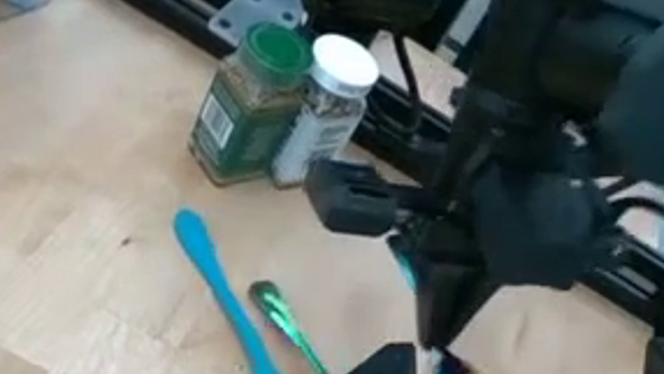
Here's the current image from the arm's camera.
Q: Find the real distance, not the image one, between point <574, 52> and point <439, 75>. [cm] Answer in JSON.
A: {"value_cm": 40.4}
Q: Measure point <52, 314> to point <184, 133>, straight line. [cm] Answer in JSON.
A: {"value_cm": 16.7}
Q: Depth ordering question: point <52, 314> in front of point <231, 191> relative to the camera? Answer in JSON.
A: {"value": true}
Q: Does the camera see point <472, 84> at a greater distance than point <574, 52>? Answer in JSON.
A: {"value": true}
